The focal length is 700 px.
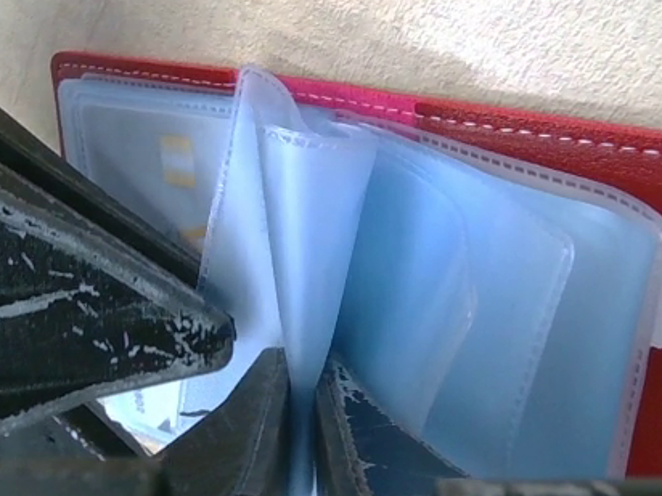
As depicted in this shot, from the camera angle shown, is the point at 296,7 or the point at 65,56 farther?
the point at 65,56

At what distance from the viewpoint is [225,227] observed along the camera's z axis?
0.470 feet

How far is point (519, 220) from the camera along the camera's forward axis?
0.107 metres

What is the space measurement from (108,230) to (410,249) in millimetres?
57

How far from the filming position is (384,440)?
0.091 m

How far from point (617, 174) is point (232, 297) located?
0.079 metres

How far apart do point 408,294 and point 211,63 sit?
65 mm

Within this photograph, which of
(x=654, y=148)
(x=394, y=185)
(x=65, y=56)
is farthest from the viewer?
(x=65, y=56)

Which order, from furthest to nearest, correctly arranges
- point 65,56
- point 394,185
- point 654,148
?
point 65,56
point 394,185
point 654,148

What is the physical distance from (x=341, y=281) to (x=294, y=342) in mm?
14

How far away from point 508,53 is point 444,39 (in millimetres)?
11

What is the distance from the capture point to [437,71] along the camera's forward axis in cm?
11.8

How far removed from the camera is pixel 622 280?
0.328ft

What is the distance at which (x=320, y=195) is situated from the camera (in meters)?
0.124

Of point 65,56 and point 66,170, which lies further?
point 65,56

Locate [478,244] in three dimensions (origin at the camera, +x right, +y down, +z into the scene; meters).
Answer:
(0.024, -0.001, 0.113)

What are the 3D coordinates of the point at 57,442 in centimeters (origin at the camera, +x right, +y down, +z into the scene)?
(-9.6, 6.8, 24.2)

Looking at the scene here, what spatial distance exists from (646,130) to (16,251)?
98mm

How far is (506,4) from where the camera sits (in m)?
0.108

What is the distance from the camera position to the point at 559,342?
0.108 m

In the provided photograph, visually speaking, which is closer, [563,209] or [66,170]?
[563,209]

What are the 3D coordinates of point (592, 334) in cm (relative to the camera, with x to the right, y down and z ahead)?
(3.9, 1.3, 10.5)

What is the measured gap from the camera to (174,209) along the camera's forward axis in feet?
0.492
